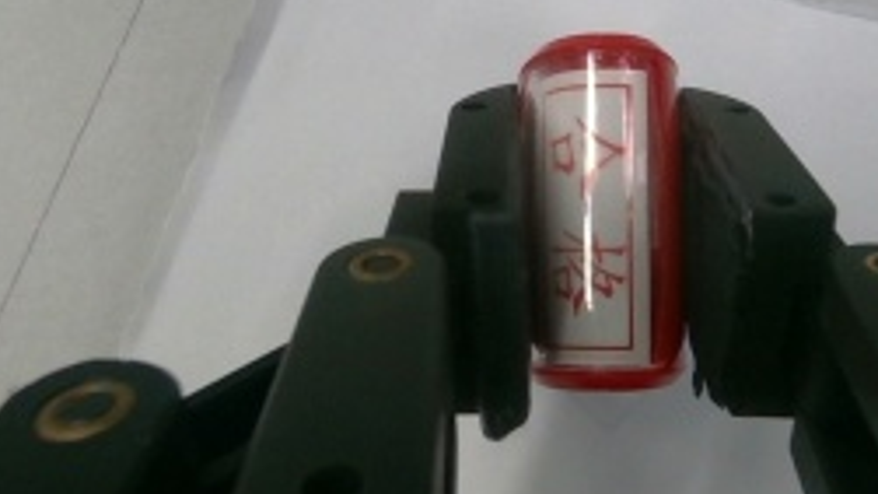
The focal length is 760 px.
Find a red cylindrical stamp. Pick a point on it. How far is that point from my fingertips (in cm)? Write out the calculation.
Where the fingertips would meet: pixel (579, 195), depth: about 10.8 cm
Red cylindrical stamp: pixel (599, 78), depth: about 10.4 cm
Forward = object depth - fingertip depth = 10.4 - 10.8 = -0.4 cm
Right of the fingertips: about 0.3 cm
Down from the fingertips: about -1.6 cm
Straight-line distance = sqrt(forward^2 + right^2 + down^2) = sqrt((-0.4)^2 + 0.3^2 + (-1.6)^2) = 1.7 cm
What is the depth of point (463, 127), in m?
0.103
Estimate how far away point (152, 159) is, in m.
0.141
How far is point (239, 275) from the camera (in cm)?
13.6
